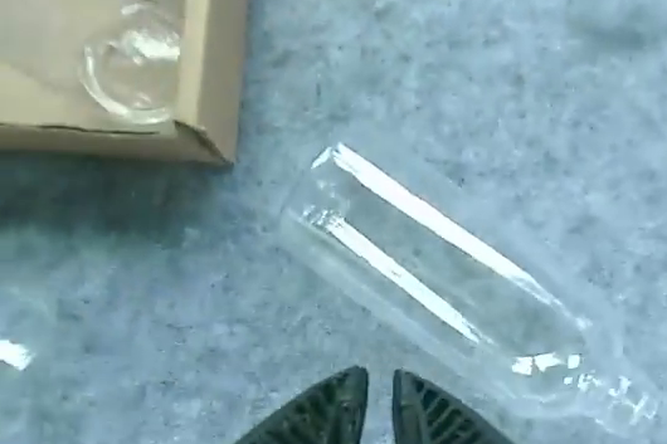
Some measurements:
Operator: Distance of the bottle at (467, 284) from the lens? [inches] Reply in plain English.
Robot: The bottle at (467, 284) is at a depth of 6.9 in.
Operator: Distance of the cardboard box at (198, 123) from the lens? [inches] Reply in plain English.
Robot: The cardboard box at (198, 123) is at a depth of 5.3 in.
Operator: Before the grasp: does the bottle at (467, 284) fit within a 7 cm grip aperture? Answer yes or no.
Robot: Yes.
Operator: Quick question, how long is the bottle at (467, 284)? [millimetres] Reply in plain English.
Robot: Along its longest axis, the bottle at (467, 284) measures 131 mm.
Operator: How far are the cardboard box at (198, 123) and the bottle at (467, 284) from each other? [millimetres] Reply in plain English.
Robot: The distance of the cardboard box at (198, 123) from the bottle at (467, 284) is about 88 mm.
